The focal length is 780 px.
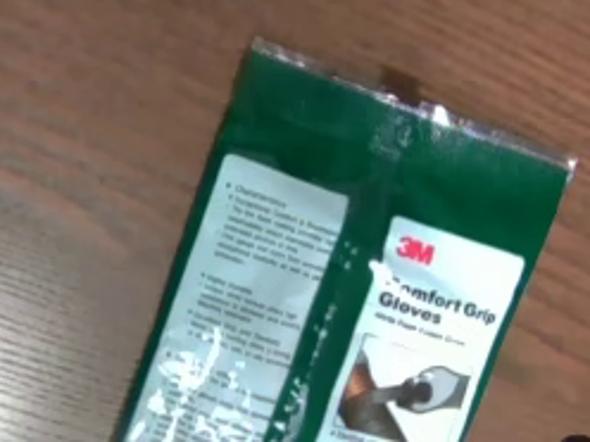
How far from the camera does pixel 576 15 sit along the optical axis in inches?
12.64

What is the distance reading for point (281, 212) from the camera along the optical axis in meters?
0.295

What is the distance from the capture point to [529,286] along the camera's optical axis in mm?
337

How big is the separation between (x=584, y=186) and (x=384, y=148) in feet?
0.305

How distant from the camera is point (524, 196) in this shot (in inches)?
12.56

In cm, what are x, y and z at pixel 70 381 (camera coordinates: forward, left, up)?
(29.9, 8.9, -6.3)

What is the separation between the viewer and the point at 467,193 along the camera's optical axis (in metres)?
0.312

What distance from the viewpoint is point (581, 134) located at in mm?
330

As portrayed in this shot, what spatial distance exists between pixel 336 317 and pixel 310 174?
5.6 centimetres

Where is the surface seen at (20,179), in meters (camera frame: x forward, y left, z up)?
(0.282, 0.104, 0.016)

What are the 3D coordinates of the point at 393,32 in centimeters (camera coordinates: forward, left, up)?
(30.5, -3.7, 7.4)

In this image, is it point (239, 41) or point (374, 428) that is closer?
point (239, 41)

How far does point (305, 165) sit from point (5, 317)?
12.9cm

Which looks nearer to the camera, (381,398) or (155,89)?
(155,89)

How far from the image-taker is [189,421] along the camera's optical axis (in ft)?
0.982

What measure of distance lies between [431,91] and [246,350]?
0.126 meters

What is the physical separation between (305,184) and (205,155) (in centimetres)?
4.0

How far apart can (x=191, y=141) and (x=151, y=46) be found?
0.039m

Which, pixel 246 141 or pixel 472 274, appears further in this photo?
pixel 472 274

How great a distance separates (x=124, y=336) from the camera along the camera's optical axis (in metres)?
0.301

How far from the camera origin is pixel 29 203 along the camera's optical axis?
0.284 meters
